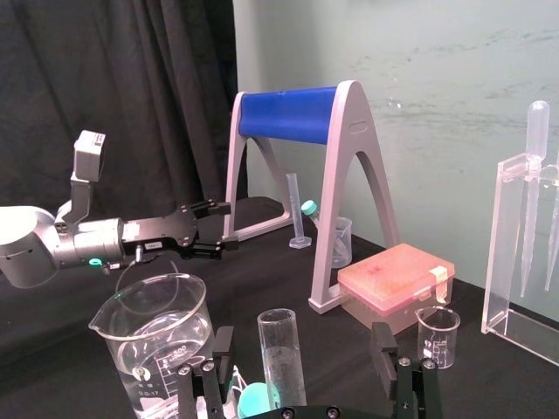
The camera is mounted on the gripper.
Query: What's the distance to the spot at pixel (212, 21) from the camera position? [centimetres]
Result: Depth: 110.6 centimetres.
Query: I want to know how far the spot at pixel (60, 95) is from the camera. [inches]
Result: Around 42.8 inches.
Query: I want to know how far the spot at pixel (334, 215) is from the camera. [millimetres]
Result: About 414 millimetres.
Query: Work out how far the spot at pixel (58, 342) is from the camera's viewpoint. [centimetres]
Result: Close to 45.6 centimetres.
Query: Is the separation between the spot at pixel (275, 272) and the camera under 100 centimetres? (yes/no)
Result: yes
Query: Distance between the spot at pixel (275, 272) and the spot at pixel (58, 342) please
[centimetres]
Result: The distance is about 31.4 centimetres.
